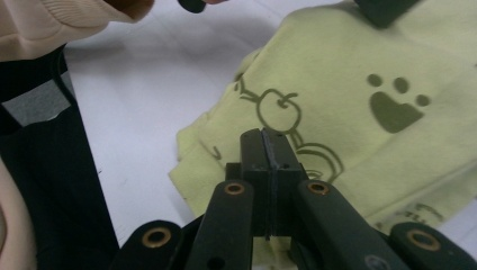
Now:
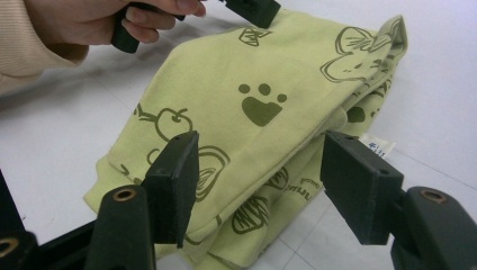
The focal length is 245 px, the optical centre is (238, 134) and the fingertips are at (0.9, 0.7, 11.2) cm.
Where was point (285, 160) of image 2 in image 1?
[438, 183]
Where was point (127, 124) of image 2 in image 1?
[224, 100]
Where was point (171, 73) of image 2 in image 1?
[283, 47]
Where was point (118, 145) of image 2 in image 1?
[213, 123]
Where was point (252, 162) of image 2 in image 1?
[383, 177]
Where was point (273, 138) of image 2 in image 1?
[418, 152]
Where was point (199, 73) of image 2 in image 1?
[318, 52]
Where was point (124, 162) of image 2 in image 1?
[217, 144]
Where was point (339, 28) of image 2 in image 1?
out of view
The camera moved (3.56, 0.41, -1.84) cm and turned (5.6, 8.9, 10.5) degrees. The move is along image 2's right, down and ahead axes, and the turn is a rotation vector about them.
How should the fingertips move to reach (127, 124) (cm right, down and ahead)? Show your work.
Same point in image 1: (224, 100)
Lens distortion: small
With the camera's turn undone = (224, 100) rotated by (-5.6, -8.9, -10.5) degrees = (182, 130)
Disparity in x = 182 - 127 = 55 px
Pixels from centre = 182 - 238 = -56 px
Depth = (focal length × move right - pixels from centre × move ahead) / disparity = (245 × 3.56 - (-56) × (-1.84)) / 55 = (872.2 - 103.04) / 55 = 769.16 / 55 = 14.0 cm
Right of the camera = (x - centre x) × depth / focal length = (127 - 238) × 14.0 / 245 = -6.3 cm
Down from the camera = (y - centre y) × depth / focal length = (124 - 134) × 14.0 / 245 = -0.6 cm
From the fingertips = (right, down, depth) - fingertips = (-6.3, -0.6, 14.0) - (0.9, 0.7, 11.2) = (-7.2, -1.3, 2.8) cm
Between the fingers? no
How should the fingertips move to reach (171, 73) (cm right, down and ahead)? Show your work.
Same point in image 1: (283, 47)
Lens distortion: small
With the camera's turn undone = (283, 47) rotated by (-5.6, -8.9, -10.5) degrees = (230, 71)
Disparity in x = 230 - 171 = 59 px
Pixels from centre = 230 - 238 = -8 px
Depth = (focal length × move right - pixels from centre × move ahead) / disparity = (245 × 3.56 - (-8) × (-1.84)) / 59 = (872.2 - 14.72) / 59 = 857.48 / 59 = 14.5 cm
Right of the camera = (x - centre x) × depth / focal length = (171 - 238) × 14.5 / 245 = -4.0 cm
Down from the camera = (y - centre y) × depth / focal length = (73 - 134) × 14.5 / 245 = -3.6 cm
From the fingertips = (right, down, depth) - fingertips = (-4.0, -3.6, 14.5) - (0.9, 0.7, 11.2) = (-4.9, -4.3, 3.3) cm
Between the fingers? no
